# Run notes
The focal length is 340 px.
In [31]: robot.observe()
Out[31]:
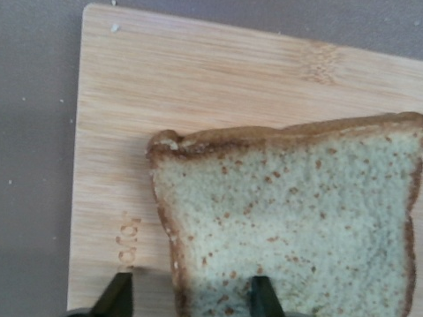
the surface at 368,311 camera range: 6.1 inches
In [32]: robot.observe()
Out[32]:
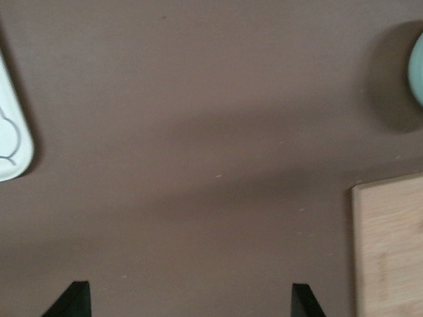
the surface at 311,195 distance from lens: 15.5 inches
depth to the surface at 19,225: 14.2 inches
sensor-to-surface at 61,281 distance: 14.9 inches
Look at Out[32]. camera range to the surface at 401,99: 15.0 inches
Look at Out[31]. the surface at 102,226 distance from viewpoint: 6.1 inches
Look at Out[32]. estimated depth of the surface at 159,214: 14.8 inches
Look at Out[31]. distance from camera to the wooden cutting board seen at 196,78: 5.6 inches
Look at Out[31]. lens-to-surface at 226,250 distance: 5.7 inches
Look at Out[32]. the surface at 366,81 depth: 14.6 inches
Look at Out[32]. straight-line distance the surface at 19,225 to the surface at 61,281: 3.1 inches
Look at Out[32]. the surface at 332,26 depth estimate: 14.0 inches
